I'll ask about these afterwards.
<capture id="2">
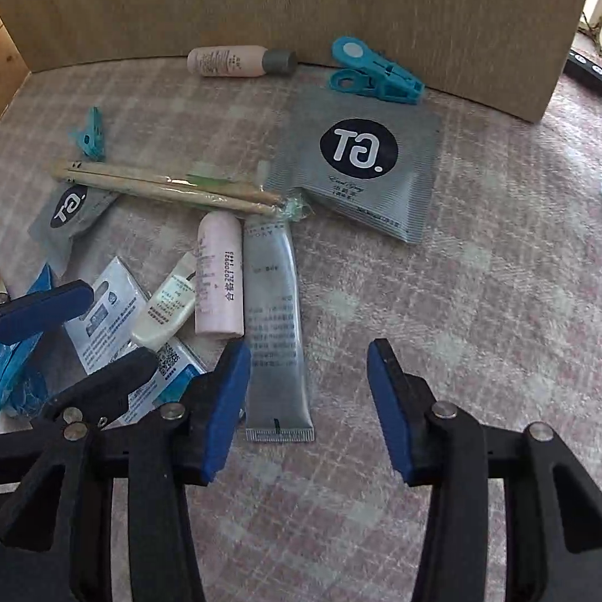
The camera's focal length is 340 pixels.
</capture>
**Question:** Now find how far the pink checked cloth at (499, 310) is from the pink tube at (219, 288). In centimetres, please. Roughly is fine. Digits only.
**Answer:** 12

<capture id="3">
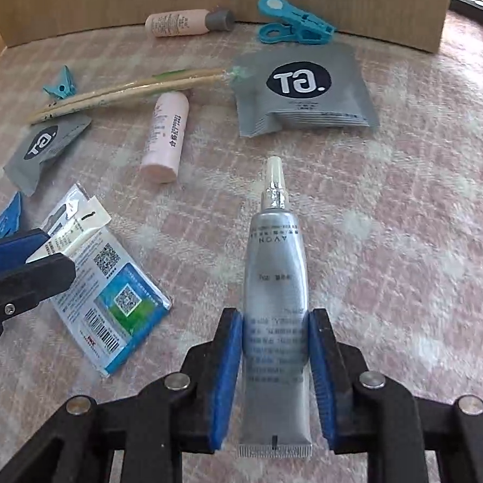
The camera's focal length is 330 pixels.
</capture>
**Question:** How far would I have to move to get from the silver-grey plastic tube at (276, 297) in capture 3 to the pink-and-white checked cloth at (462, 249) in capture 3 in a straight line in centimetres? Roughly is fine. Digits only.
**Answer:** 9

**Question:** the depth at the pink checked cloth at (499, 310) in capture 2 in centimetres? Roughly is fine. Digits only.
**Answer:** 13

